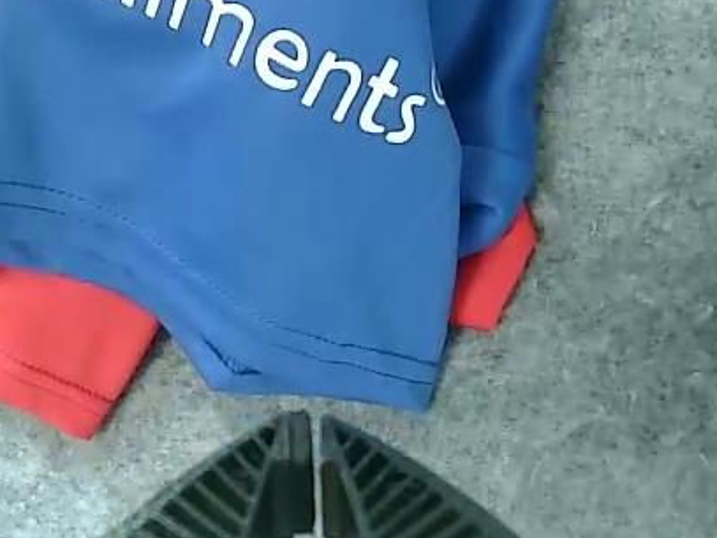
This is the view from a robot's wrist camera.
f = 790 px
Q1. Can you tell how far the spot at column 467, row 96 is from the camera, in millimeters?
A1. 246 mm

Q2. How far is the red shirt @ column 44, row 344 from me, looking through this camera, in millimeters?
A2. 254 mm

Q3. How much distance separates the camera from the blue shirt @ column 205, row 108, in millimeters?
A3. 199 mm

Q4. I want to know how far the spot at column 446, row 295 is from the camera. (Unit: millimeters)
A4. 241 mm

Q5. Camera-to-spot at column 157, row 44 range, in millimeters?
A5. 196 mm

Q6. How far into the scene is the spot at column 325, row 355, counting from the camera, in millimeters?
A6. 233 mm

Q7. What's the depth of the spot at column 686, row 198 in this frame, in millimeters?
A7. 268 mm

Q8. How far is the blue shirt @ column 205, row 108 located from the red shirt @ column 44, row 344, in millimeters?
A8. 105 mm

